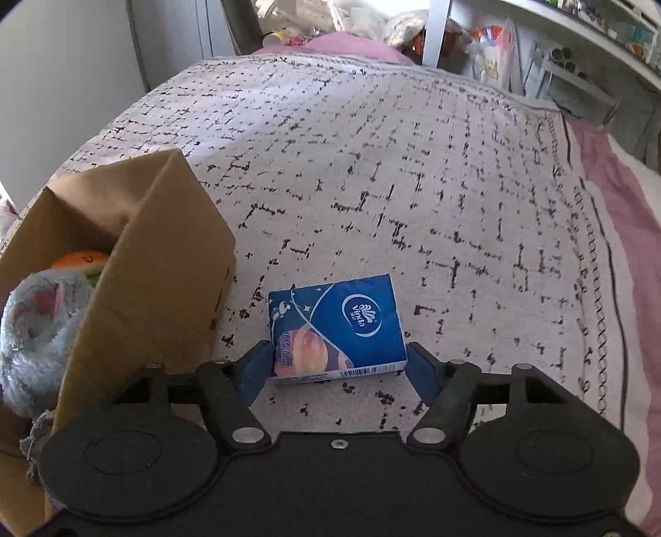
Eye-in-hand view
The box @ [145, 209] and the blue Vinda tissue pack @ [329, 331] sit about 3.7 in from each other.
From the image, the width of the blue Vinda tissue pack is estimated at 2.2 in.
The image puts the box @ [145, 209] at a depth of 4.1 in.
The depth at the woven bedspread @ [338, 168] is 10.4 in.
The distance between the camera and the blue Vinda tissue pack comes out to 5.3 in.
